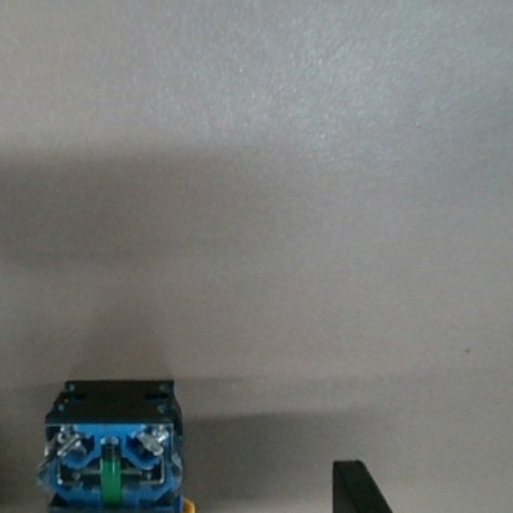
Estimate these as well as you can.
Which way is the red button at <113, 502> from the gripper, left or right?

My answer: left.

